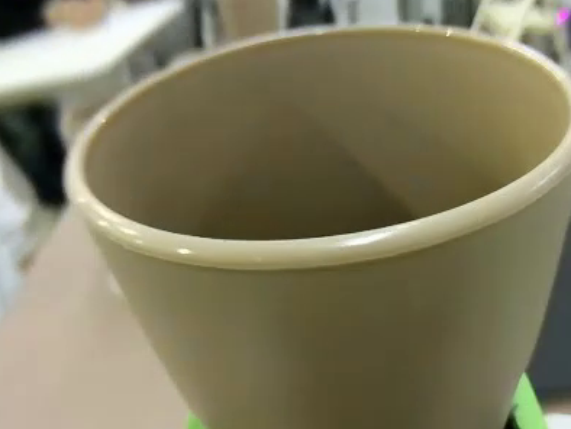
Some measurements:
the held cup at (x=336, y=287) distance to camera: 5.8 cm.
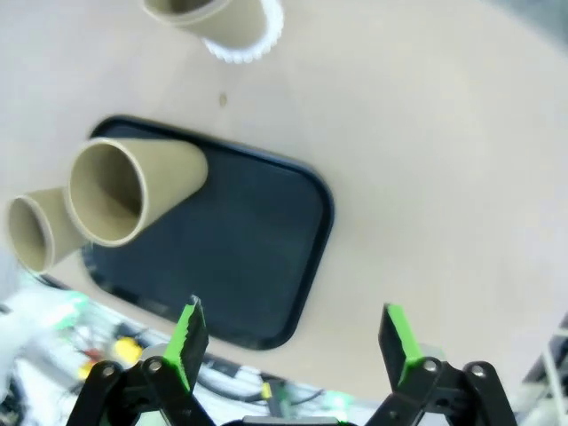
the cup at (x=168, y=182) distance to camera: 25.9 cm.
